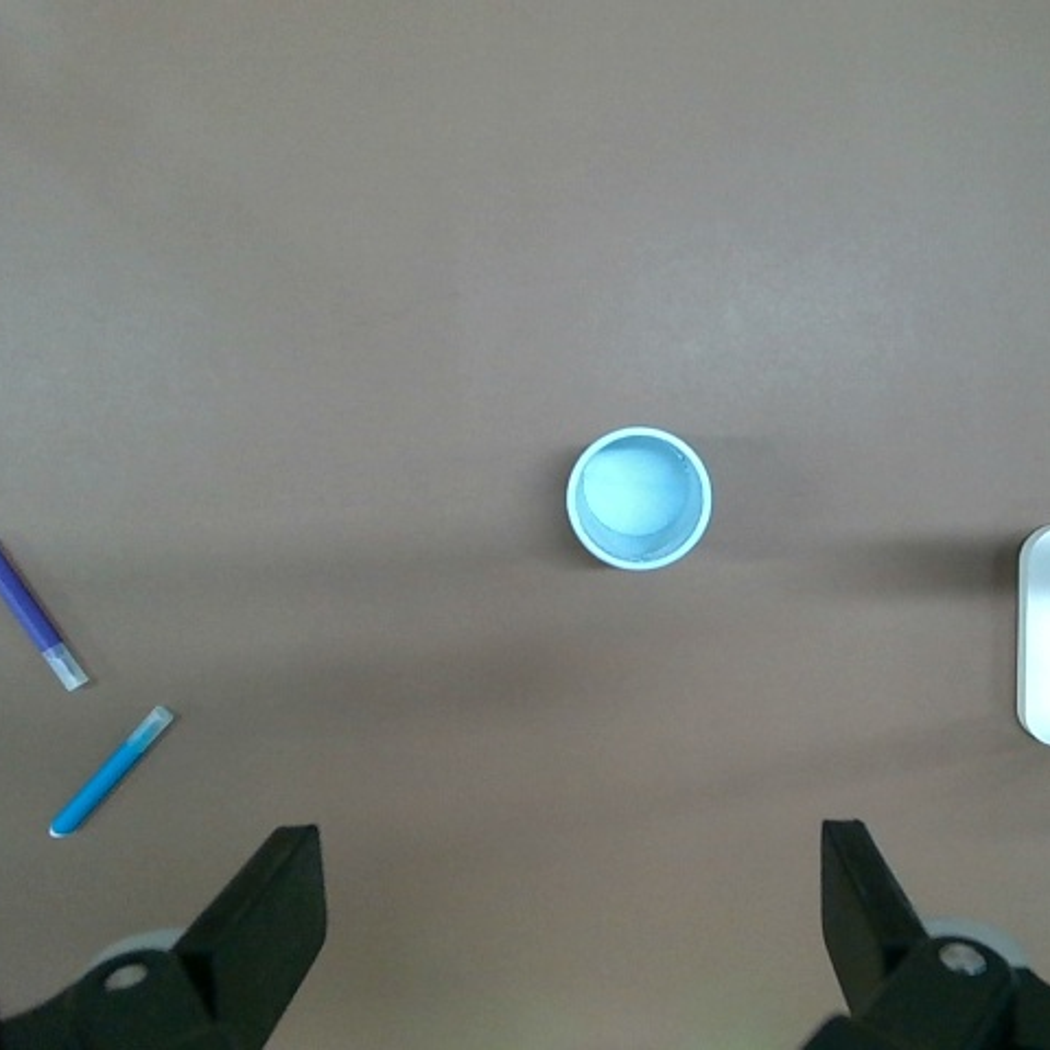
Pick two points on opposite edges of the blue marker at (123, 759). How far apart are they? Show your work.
Physical span: about 13.5 cm
Endpoints: (53, 836), (167, 712)
Span in pixels = sqrt((167 - 53)^2 + (836 - 712)^2) = 168 px
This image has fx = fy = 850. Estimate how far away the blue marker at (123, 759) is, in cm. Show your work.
Distance from the camera = focal length * physical span / span in pixels = 850 * 13.5 / 168 = 68.3 cm
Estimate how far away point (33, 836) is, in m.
0.658
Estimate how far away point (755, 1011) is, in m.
0.680
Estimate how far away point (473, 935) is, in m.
0.670
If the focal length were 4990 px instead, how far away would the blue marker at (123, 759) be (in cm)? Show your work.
Distance from the camera = focal length * physical span / span in pixels = 4990 * 13.5 / 168 = 401.0 cm
